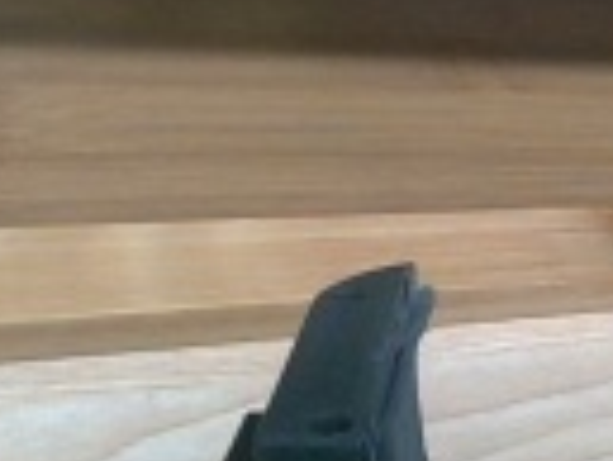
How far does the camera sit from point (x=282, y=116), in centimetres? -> About 22.1 cm.
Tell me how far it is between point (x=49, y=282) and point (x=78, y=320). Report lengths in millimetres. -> My estimate is 8 mm.
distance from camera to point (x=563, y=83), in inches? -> It's about 9.8 in away.
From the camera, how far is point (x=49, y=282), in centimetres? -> About 17.3 cm from the camera.
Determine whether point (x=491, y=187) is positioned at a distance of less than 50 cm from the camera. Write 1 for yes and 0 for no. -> 1
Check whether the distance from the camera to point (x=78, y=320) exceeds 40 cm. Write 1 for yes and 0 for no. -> 0
